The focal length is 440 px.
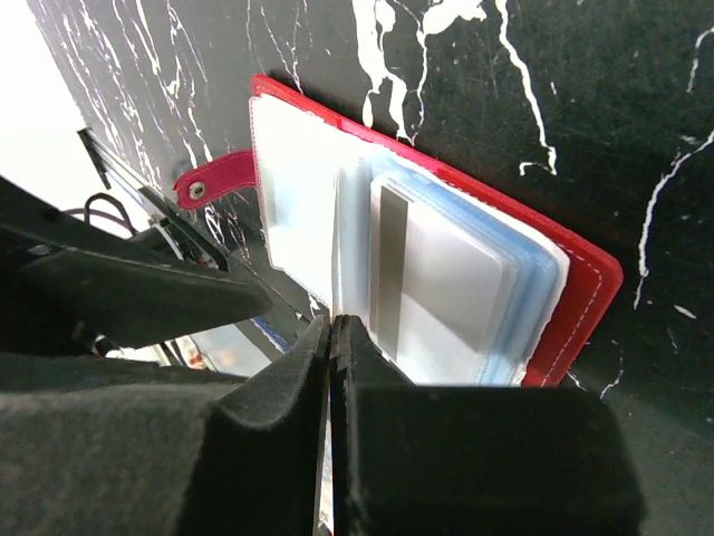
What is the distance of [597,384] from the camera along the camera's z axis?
0.129m

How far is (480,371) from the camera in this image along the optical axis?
0.140 m

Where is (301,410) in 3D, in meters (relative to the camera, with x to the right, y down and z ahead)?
(-0.010, 0.024, 0.075)

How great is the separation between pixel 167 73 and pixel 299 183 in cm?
15.0

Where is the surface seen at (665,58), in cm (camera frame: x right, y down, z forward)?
(5.6, -3.9, 7.9)

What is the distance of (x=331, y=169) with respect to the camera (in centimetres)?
16.4

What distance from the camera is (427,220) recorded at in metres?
0.131

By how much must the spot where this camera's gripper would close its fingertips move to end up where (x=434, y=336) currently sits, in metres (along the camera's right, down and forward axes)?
(0.035, 0.006, 0.005)

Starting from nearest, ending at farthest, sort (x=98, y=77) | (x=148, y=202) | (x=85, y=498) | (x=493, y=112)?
(x=85, y=498), (x=493, y=112), (x=98, y=77), (x=148, y=202)

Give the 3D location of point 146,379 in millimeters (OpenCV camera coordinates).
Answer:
(-62, 31, 128)

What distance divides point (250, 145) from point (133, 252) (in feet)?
0.311

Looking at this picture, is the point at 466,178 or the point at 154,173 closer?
the point at 466,178

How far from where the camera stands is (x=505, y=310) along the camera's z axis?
0.121 metres

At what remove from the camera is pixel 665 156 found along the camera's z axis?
8.6 centimetres

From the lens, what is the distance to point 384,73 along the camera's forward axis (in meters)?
0.133

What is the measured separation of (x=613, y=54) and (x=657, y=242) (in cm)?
4.1

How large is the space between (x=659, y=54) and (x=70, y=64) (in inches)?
22.28

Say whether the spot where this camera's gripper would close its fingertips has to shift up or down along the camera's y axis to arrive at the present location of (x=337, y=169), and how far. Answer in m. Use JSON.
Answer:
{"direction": "up", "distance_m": 0.054}

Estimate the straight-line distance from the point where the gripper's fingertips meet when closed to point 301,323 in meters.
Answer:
0.163

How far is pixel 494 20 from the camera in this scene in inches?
3.90

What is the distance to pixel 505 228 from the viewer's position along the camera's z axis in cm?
11.8

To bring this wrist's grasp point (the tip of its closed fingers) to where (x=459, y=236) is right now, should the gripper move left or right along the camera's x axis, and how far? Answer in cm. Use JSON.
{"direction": "right", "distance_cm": 3.6}

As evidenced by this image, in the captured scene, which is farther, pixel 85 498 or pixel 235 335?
pixel 235 335

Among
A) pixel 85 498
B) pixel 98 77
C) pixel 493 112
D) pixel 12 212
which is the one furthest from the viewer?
pixel 98 77

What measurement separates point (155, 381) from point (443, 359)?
94mm

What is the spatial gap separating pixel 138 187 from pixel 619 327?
52.8cm

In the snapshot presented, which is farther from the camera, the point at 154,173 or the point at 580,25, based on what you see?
the point at 154,173
